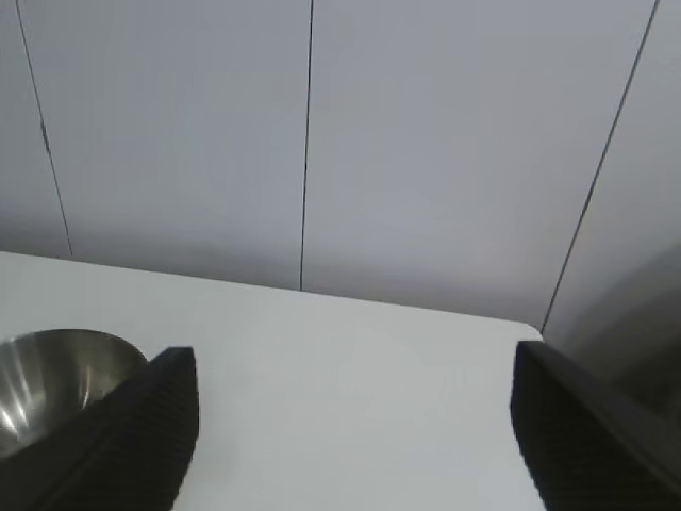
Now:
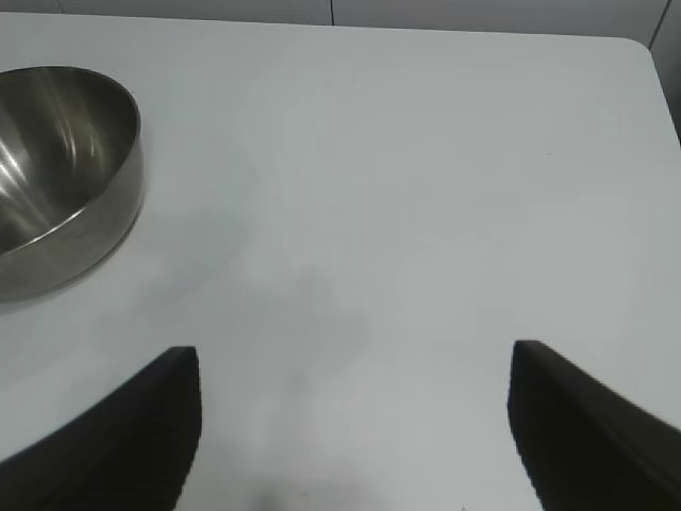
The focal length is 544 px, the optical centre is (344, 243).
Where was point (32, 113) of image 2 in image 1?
[59, 364]
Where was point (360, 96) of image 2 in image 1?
[320, 354]
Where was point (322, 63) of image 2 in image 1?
[291, 323]
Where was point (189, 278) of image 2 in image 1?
out of view
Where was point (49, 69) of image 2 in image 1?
[83, 331]
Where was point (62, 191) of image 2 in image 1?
hidden
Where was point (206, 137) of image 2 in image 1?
hidden
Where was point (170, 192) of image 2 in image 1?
hidden
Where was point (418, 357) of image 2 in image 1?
out of view
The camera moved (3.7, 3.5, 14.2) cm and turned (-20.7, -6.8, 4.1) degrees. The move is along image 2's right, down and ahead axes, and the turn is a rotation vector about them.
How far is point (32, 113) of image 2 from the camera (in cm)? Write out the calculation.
Match in image 1: (59, 364)
Lens distortion: small
With the camera's turn undone = (59, 364) rotated by (20.7, 6.8, -4.1) degrees = (143, 180)
Parallax in x = 143 − 32 = 111 px
Pixels from centre = 143 − 344 = -201 px
Depth = (focal length × move right − pixels from centre × move ahead) ÷ parallax = (544 × 3.7 − (-201) × 14.2) ÷ 111 = (2012.8 − (-2854.2)) ÷ 111 = 4867 ÷ 111 = 43.8 cm
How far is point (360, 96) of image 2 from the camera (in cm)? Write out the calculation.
Match in image 1: (320, 354)
Lens distortion: small
With the camera's turn undone = (320, 354) rotated by (20.7, 6.8, -4.1) degrees = (386, 154)
Parallax in y = 154 − 96 = 58 px
Pixels from centre = 154 − 243 = -89 px
Depth = (focal length × move down − pixels from centre × move ahead) ÷ parallax = (544 × 3.5 − (-89) × 14.2) ÷ 58 = (1904 − (-1263.8)) ÷ 58 = 3167.8 ÷ 58 = 54.6 cm
